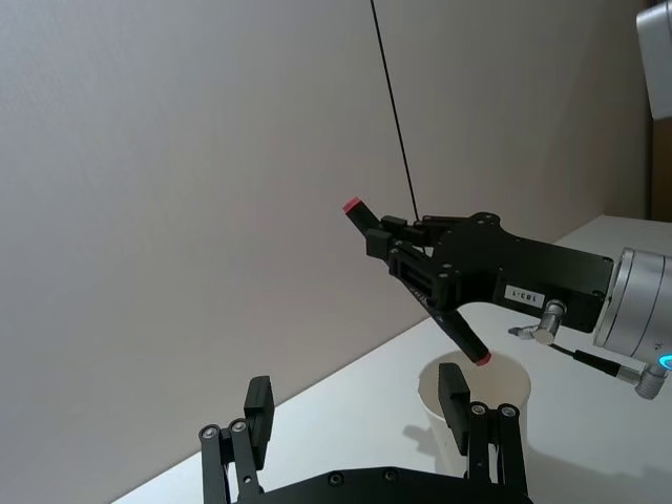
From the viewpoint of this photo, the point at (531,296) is 210 millimeters away.
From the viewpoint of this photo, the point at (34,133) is 356 millimeters away.
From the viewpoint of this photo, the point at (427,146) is 567 millimeters away.
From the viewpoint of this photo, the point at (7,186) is 353 millimeters away.
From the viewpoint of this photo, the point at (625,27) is 718 millimeters away.
